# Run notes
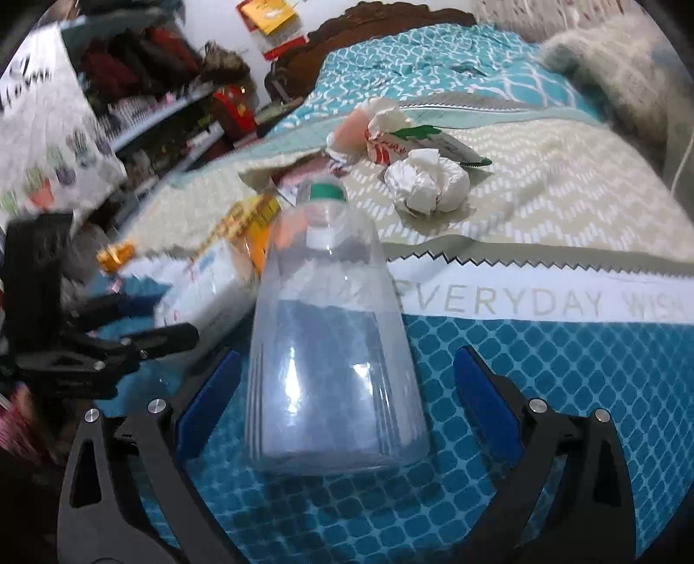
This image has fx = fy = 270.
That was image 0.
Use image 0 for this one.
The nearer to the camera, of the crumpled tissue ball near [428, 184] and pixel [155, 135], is the crumpled tissue ball near [428, 184].
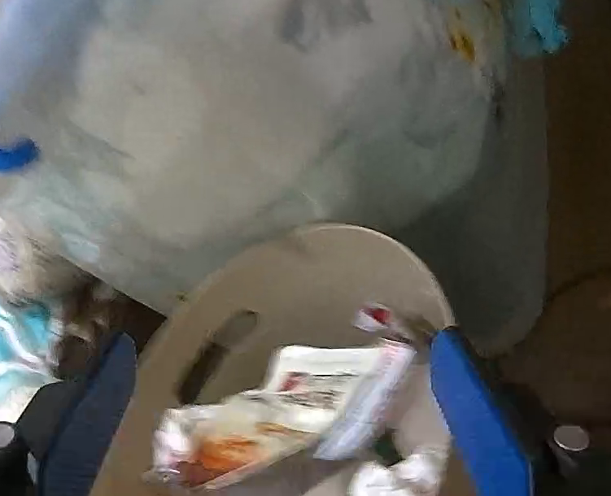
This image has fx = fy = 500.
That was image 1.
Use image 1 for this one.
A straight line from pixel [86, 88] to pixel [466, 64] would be 206 mm long.
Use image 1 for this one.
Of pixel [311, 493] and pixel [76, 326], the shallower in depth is pixel [311, 493].
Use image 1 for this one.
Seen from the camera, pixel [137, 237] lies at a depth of 327 mm.
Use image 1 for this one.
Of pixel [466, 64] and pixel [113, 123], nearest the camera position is pixel [113, 123].
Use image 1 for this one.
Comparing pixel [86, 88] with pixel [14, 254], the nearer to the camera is pixel [86, 88].
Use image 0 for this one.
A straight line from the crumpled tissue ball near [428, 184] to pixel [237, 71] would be 2187 mm long.
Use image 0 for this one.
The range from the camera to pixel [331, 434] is 79 mm.
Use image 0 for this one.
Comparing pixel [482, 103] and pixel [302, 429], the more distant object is pixel [482, 103].
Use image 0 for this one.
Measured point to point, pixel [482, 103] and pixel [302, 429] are 522 mm apart.
